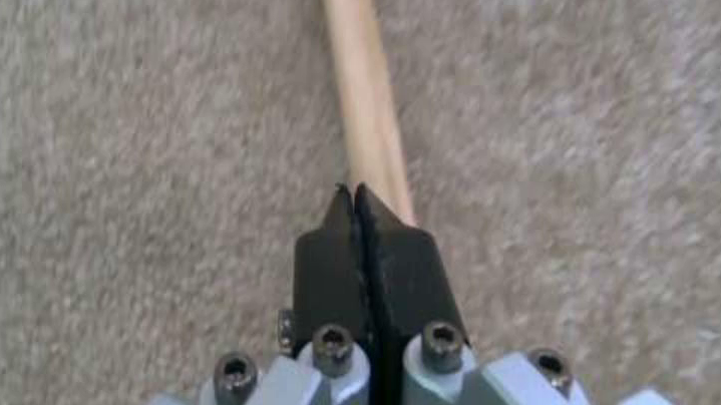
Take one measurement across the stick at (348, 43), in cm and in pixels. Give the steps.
Actual size ≈ 1.5 cm
Opposite edges: (330, 47), (380, 38)
Size in the image = sqrt((380 - 330)^2 + (47 - 38)^2) = 51 px
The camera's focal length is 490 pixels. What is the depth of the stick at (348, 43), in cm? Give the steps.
Distance from the camera = focal length * actual size / size in the image = 490 * 1.5 / 51 = 14.4 cm
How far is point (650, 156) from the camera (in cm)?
16.6
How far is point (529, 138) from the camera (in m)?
0.163
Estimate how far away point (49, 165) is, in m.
0.153
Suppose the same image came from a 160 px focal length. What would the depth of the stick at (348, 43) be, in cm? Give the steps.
Distance from the camera = focal length * actual size / size in the image = 160 * 1.5 / 51 = 4.7 cm
